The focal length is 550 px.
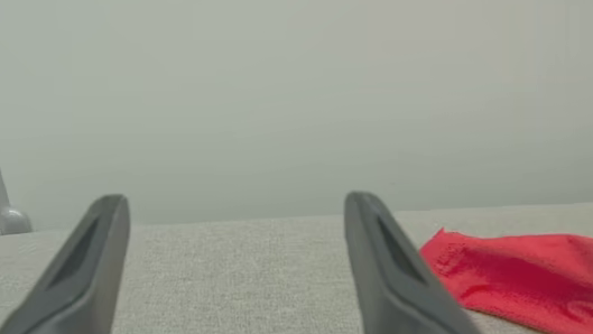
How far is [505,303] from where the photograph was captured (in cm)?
34.8

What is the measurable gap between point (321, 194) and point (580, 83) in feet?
1.032

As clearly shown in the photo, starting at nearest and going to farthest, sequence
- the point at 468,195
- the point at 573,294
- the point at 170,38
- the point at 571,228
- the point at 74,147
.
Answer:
the point at 573,294 < the point at 571,228 < the point at 170,38 < the point at 74,147 < the point at 468,195

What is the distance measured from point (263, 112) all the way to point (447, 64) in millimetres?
211

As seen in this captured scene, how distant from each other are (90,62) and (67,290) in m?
0.588

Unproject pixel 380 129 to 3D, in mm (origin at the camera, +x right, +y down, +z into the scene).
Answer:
(97, -45, 669)

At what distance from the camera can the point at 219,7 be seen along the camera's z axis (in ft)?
1.933

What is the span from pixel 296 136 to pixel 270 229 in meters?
0.229

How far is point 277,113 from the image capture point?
651 mm

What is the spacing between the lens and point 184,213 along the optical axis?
2.322 ft

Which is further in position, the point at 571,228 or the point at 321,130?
the point at 321,130

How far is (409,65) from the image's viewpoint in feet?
2.081

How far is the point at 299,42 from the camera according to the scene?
61.3 centimetres

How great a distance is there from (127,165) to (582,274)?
51.0 centimetres

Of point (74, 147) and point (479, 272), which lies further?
point (74, 147)

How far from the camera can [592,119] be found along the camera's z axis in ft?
2.231

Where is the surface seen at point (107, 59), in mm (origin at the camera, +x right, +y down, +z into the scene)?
(-218, -125, 608)

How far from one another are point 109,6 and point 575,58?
0.515 metres

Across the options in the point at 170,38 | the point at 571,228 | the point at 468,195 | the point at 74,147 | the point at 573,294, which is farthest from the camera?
the point at 468,195

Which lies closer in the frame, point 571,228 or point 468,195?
point 571,228

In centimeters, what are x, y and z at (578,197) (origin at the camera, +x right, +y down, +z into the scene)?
(34.5, 3.8, 72.7)

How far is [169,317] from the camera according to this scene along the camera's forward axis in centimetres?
34.2

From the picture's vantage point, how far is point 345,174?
0.694 m
